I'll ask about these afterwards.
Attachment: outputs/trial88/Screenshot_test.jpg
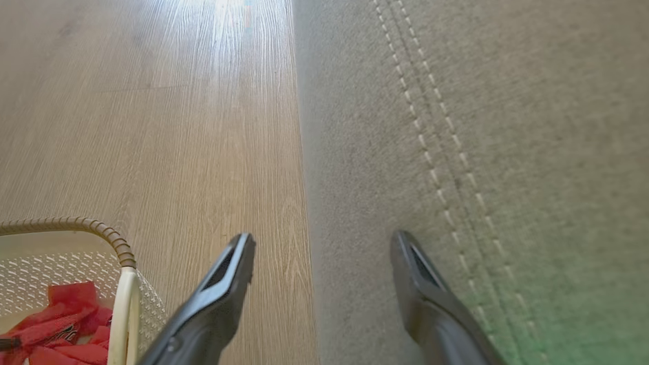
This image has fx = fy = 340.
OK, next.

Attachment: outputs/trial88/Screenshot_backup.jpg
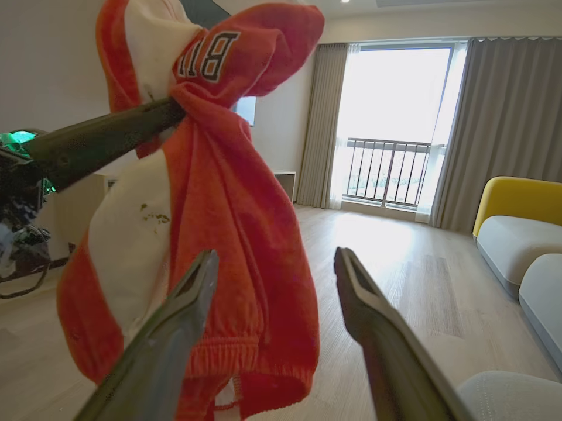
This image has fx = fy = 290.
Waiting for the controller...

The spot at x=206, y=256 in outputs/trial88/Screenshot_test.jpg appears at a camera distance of 16.7 inches.
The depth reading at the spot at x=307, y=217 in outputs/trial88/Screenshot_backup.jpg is 111.7 inches.
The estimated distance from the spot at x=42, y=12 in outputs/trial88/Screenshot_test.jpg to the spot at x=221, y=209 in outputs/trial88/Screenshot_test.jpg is 27.7 inches.
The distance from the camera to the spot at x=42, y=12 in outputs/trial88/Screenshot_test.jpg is 28.9 inches.
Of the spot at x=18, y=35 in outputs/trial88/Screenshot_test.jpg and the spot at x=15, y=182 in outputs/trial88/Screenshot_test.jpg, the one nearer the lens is the spot at x=15, y=182 in outputs/trial88/Screenshot_test.jpg.
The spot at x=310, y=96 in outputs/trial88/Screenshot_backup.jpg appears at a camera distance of 132.2 inches.
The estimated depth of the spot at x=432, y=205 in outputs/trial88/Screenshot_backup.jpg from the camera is 120.0 inches.
